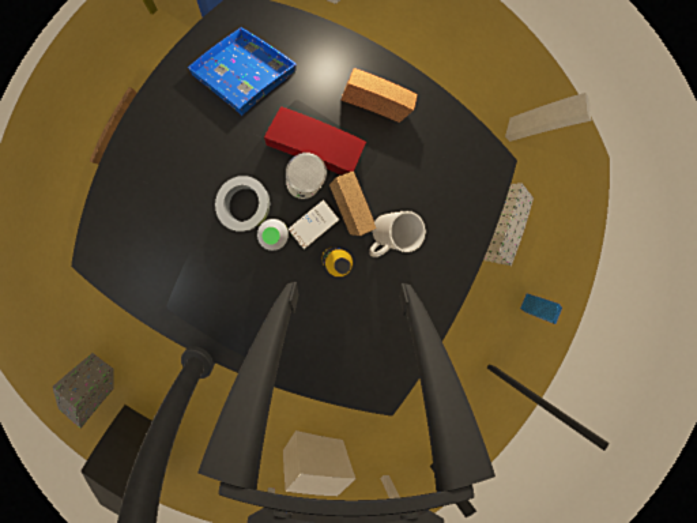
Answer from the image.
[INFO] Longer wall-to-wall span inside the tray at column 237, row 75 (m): 0.214
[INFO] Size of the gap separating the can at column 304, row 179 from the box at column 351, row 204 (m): 0.022
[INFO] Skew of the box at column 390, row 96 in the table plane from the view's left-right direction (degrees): 15
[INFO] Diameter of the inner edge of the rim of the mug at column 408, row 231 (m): 0.075
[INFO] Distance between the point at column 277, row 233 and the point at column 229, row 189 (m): 0.160
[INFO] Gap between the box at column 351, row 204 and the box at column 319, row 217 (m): 0.035
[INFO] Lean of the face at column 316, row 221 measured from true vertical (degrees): 90
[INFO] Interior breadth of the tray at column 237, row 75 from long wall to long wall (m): 0.171
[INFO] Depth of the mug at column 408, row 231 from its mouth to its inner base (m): 0.101
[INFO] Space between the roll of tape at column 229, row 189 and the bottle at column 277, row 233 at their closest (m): 0.010
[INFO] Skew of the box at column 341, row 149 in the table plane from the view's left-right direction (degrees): 22
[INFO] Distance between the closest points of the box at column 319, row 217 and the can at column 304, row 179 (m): 0.024
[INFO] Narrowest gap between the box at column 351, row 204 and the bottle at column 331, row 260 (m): 0.041
